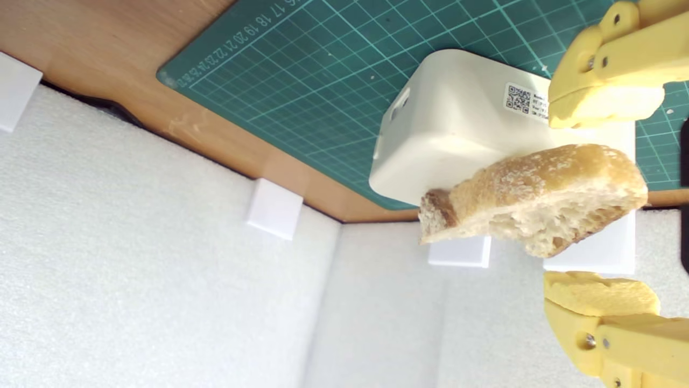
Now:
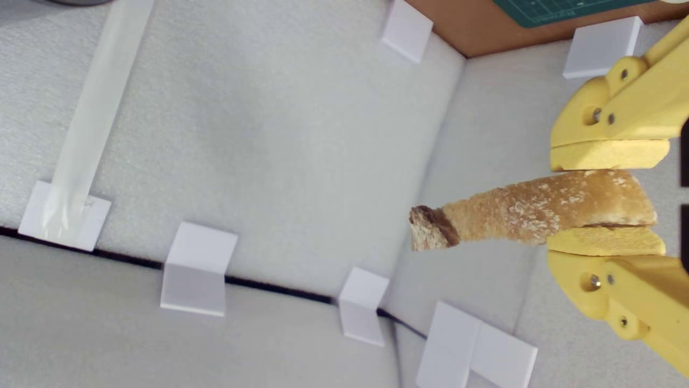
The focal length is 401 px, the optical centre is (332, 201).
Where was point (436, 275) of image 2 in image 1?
out of view
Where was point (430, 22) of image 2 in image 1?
[300, 198]
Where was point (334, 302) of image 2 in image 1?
out of view
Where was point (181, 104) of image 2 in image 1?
out of view
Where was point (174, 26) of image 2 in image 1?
out of view
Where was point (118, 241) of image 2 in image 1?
out of view
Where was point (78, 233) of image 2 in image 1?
out of view
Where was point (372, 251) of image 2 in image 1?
out of view
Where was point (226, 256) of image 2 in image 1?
out of view
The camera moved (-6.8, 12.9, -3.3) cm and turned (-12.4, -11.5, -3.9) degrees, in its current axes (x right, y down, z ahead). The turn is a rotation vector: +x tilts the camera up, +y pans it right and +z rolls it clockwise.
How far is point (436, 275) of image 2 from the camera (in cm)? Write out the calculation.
In image 1: out of view, so can't triangulate
Depth by eye ≈ 57.6 cm
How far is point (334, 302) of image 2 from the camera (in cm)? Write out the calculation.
In image 1: out of view, so can't triangulate
Depth by eye ≈ 59.9 cm
